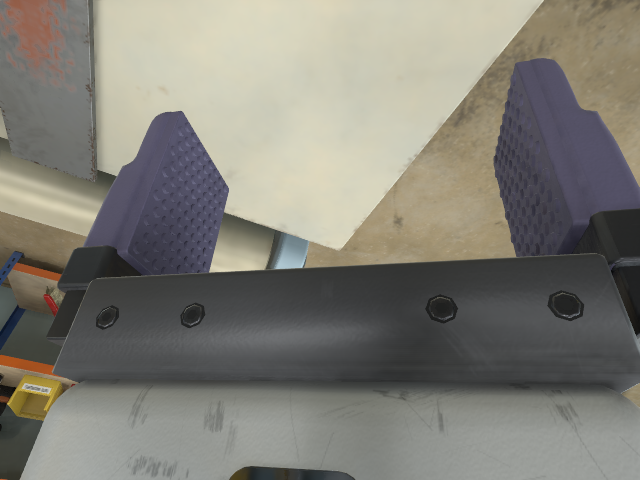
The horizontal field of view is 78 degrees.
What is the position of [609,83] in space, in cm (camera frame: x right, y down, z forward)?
(76.7, -41.4, 103.9)

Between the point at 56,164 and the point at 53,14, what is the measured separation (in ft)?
0.413

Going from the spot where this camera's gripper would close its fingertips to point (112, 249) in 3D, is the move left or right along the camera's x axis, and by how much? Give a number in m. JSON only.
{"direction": "left", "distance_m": 0.057}

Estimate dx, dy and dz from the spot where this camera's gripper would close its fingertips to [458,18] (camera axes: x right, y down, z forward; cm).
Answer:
(6.6, -8.4, 8.1)

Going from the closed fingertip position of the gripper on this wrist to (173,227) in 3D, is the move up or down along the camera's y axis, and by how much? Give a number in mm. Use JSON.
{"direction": "down", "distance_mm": 30}

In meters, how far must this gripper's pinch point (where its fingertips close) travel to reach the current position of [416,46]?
0.129

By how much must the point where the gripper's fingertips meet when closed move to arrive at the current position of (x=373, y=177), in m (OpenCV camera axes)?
(0.033, -0.014, 0.171)

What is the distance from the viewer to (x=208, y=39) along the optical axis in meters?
0.227

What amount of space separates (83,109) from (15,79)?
0.134 feet

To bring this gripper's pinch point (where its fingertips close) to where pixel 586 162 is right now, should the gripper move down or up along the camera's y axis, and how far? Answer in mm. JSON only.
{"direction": "down", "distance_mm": 18}

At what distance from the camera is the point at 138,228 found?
9.8cm

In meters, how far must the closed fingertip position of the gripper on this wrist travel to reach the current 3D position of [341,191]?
0.186

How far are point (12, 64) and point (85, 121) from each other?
1.90 inches

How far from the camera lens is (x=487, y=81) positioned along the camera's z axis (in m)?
1.063

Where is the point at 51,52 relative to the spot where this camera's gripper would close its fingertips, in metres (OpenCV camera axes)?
(-0.169, -0.079, 0.108)

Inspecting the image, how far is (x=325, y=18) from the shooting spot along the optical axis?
21.3cm

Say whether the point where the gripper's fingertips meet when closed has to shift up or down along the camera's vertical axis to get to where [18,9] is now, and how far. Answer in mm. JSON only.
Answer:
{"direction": "up", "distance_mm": 94}

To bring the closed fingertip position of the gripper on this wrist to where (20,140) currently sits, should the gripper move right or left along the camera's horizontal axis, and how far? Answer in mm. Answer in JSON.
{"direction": "left", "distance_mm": 230}

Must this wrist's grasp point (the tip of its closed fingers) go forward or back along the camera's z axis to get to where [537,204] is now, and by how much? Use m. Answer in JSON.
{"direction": "back", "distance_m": 0.036}

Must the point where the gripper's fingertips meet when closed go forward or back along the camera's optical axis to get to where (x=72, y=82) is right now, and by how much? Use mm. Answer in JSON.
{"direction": "forward", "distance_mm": 123}
